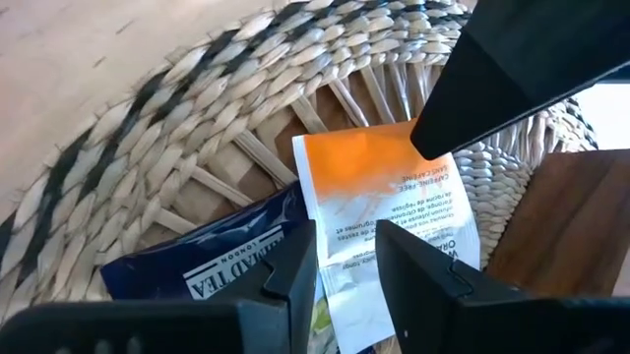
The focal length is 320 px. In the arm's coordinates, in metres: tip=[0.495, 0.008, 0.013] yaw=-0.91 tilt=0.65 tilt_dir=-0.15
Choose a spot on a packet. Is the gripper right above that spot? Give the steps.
Packet: at (370, 182)
Going straight down, the gripper lands at: (348, 231)
Error right in the image ≈ 0.007 m
Error up in the image ≈ 0.017 m
Image right, in the arm's axes = (cos(yaw), sin(yaw)) = (cos(-0.91), sin(-0.91)) = (0.614, -0.790)
Image up, in the arm's axes = (-sin(yaw), cos(yaw)) = (0.790, 0.614)
Move = error right × image right + error up × image up = 0.007 × (0.614, -0.790) + 0.017 × (0.790, 0.614) = (0.018, 0.005) m
New position = tip + move = (0.495, 0.008) + (0.018, 0.005) = (0.513, 0.013) m
Distance to move = √(0.018² + 0.005²) = 0.019 m
Lined up (within 0.02 m)? 0.019 < 0.02, so yes
